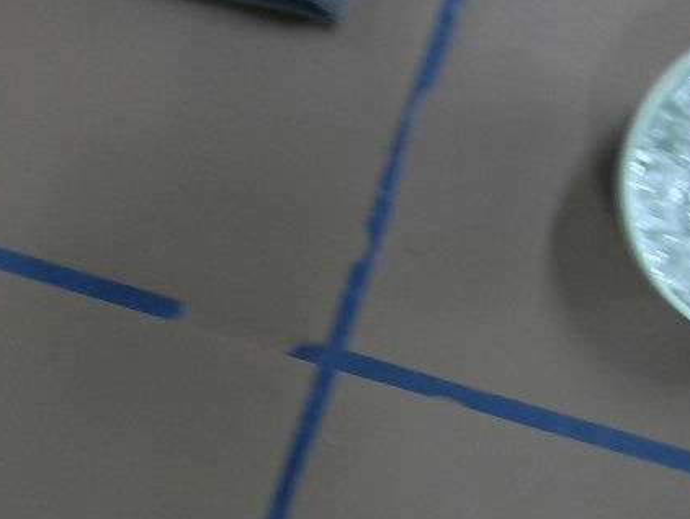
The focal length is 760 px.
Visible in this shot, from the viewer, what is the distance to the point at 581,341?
347mm

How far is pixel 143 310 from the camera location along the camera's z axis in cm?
35.3

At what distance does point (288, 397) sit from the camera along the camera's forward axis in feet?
1.153

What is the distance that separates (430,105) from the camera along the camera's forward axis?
1.140 ft

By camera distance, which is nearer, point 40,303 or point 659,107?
point 659,107

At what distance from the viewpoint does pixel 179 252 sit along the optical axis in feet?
1.156

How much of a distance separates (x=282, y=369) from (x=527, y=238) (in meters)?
0.128

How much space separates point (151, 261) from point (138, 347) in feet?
0.129

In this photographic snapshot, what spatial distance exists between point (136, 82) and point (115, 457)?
0.557ft

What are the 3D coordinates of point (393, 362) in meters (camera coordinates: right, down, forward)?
(0.022, 0.047, 0.350)

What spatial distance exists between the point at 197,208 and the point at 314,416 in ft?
0.357

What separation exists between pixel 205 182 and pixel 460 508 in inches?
7.43

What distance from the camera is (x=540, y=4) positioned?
346 mm

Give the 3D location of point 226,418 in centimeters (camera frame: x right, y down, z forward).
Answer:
(-5.3, 7.1, 35.3)

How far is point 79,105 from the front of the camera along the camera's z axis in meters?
0.353

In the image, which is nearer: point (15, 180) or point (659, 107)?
point (659, 107)

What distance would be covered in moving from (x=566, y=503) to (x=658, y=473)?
0.045m

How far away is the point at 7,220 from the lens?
0.354 metres

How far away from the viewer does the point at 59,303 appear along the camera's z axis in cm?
35.4

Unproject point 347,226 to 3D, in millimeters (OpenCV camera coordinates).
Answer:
(1, -15, 350)
